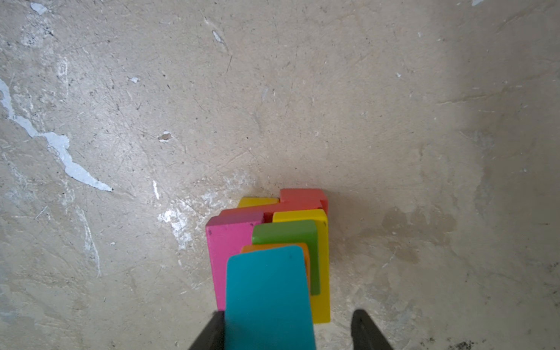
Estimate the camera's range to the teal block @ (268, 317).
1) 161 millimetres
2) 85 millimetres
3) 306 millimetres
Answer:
2
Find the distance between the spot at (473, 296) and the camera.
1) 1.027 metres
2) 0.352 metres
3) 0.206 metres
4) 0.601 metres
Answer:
3
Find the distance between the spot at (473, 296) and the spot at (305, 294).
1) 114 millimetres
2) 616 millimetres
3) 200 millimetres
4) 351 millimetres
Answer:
3
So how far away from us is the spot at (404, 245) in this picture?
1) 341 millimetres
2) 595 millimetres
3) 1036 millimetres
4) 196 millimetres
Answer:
4
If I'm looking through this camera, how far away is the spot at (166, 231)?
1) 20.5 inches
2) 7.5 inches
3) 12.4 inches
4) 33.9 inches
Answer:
2
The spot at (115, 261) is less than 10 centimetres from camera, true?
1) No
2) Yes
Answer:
1
